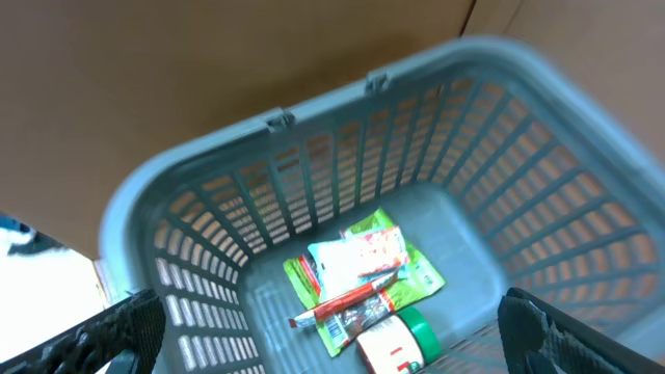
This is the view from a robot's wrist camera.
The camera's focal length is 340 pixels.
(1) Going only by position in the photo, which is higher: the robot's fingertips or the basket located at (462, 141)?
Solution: the basket located at (462, 141)
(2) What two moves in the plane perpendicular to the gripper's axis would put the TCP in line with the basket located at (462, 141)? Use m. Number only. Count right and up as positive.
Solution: [0.173, -0.071]
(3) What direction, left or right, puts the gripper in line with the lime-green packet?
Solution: right
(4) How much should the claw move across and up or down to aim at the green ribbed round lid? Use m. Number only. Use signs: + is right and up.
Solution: [0.094, -0.247]
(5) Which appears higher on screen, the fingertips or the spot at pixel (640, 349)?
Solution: the fingertips
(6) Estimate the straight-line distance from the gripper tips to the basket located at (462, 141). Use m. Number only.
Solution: 0.407
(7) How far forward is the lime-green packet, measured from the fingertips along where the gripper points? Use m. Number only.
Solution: 0.285
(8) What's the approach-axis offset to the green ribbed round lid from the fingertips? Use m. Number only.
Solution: 0.229
